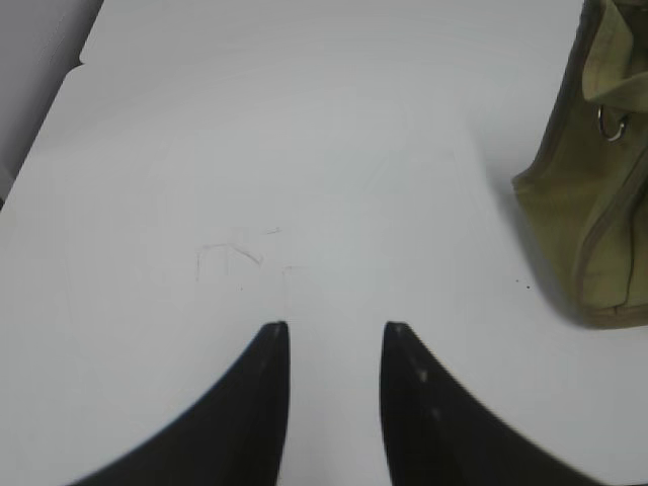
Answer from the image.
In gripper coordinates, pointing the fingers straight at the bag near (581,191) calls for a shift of 18.3 cm to the right and 3.1 cm down.
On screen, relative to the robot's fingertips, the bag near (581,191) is higher.
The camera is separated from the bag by 36.7 cm.
